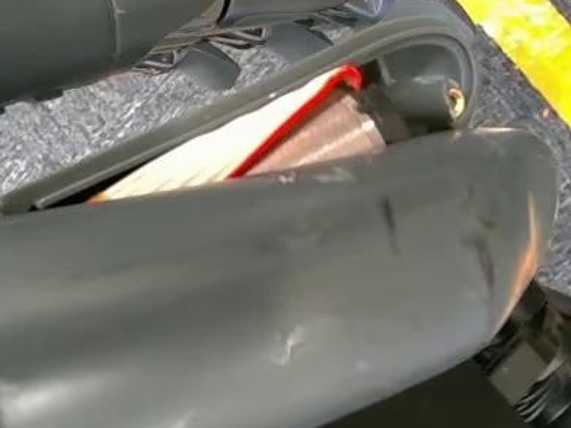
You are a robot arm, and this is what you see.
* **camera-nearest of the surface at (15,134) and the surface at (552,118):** surface at (552,118)
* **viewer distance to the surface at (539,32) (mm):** 633
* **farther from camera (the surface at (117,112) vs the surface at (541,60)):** surface at (117,112)
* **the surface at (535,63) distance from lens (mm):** 640
